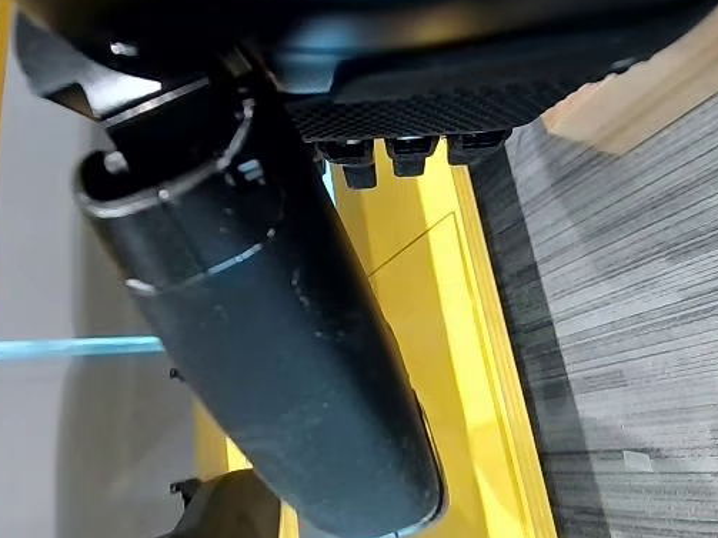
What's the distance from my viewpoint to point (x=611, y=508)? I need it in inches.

27.0 inches

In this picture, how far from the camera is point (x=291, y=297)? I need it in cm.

6.3 centimetres

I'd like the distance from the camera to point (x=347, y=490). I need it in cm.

8.3 centimetres

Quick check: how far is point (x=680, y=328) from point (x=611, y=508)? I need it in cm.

31.9 centimetres

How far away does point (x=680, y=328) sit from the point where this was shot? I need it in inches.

24.5 inches

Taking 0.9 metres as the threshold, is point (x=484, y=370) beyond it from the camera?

Nope

